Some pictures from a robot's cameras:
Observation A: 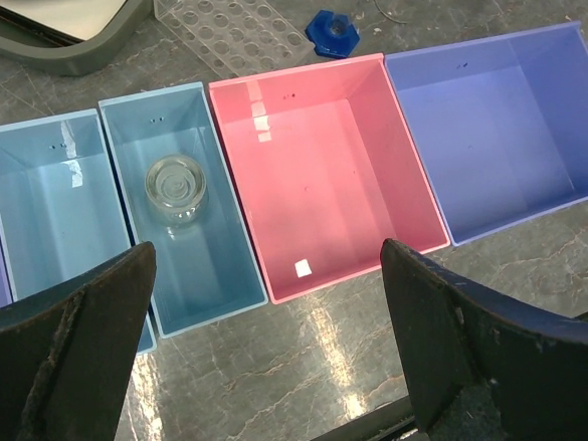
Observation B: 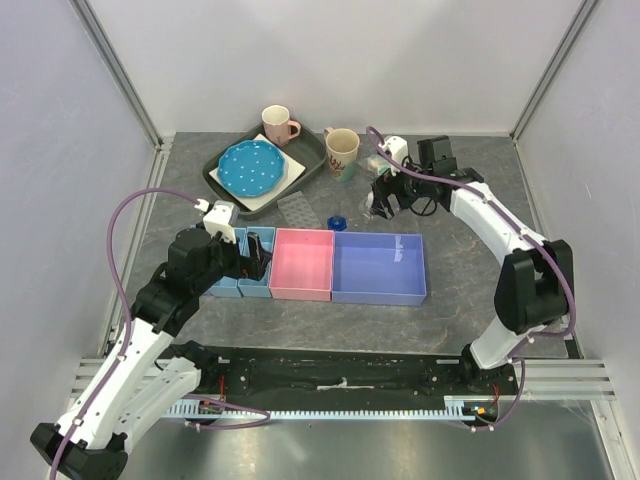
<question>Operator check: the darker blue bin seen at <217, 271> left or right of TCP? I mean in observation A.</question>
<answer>Left.</answer>
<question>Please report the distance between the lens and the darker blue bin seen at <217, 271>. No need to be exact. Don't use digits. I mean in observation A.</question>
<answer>Thirty-three centimetres.</answer>
